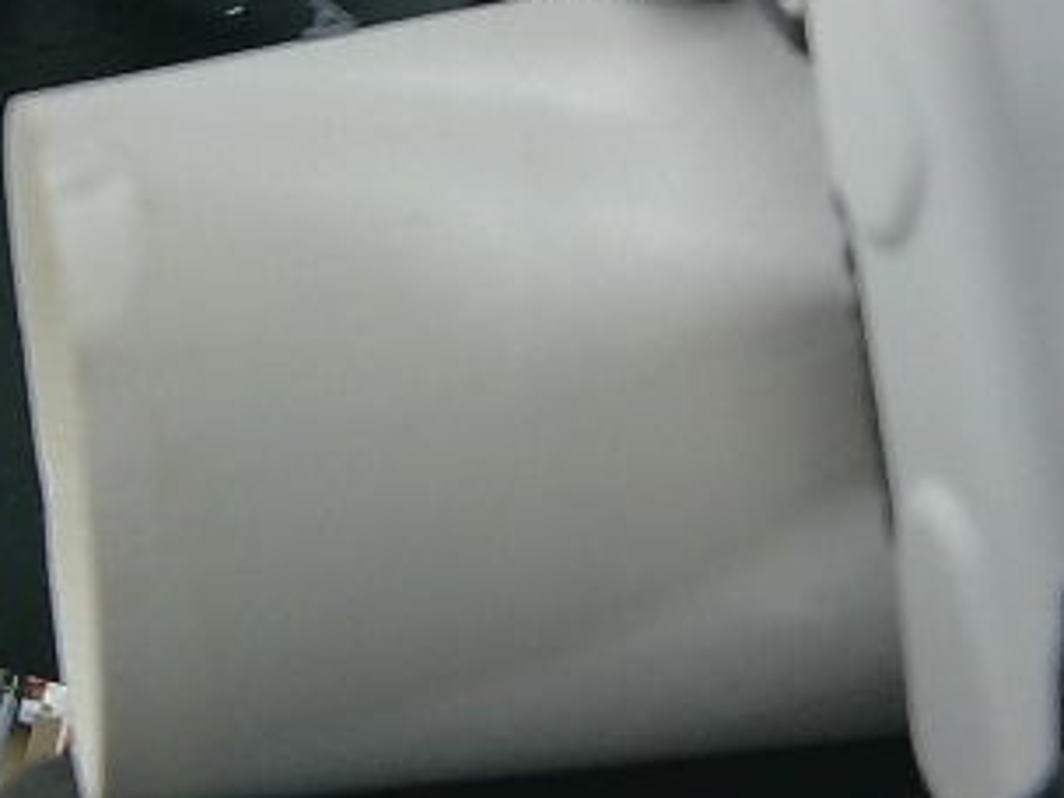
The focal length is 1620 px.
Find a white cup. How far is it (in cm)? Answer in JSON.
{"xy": [456, 428], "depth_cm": 10.0}
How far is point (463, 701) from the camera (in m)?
0.101
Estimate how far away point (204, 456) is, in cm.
9.9
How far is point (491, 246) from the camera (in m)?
0.103
